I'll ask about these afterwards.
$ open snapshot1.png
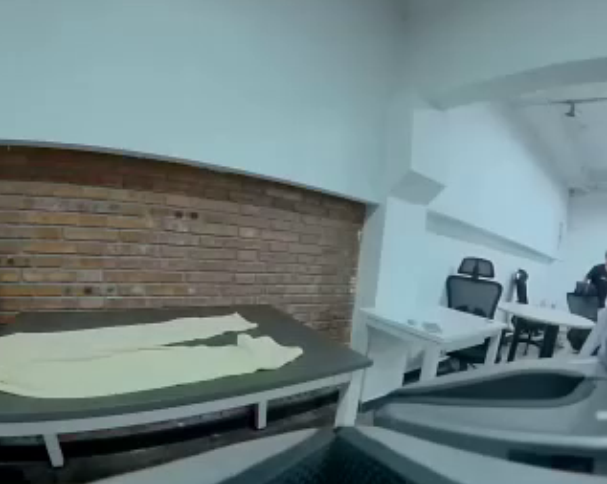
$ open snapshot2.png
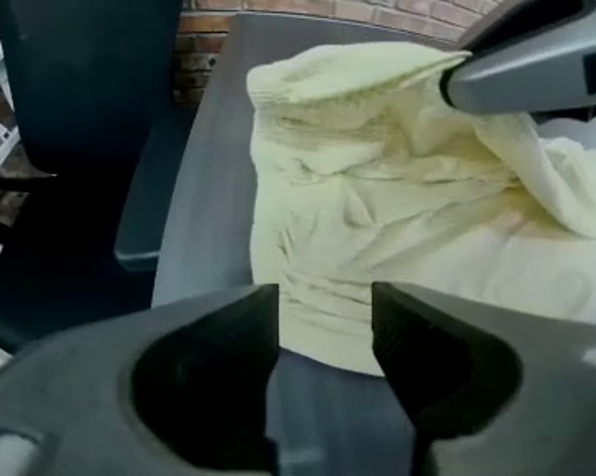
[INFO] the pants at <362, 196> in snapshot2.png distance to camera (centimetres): 20
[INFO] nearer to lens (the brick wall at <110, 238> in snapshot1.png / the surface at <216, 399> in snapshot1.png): surface at <216, 399> in snapshot1.png
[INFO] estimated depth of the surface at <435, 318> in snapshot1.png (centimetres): 158
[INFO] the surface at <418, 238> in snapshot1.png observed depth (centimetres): 198
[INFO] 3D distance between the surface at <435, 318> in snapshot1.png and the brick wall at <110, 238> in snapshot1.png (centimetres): 175
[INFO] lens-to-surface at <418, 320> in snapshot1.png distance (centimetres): 147
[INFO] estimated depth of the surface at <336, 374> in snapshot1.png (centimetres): 82
